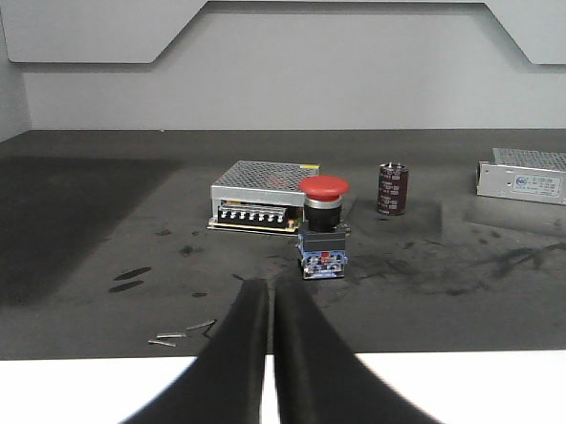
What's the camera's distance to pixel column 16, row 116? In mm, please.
884 mm from the camera.
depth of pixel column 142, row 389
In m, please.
Estimated at 0.234 m.
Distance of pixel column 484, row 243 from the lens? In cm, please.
Pixel column 484, row 243 sits about 44.7 cm away.
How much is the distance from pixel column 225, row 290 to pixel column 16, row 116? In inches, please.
Best guess: 29.1 in.
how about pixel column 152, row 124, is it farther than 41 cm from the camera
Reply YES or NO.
YES
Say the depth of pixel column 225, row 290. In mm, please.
It's about 357 mm away.
